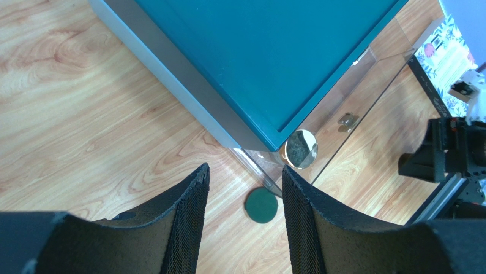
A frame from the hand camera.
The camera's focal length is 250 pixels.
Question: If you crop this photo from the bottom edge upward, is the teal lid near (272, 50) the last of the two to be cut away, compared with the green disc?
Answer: yes

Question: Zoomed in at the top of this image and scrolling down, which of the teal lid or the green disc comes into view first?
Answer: the teal lid

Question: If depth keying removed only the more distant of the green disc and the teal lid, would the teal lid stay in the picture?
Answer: yes

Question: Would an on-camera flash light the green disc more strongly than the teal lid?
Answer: no

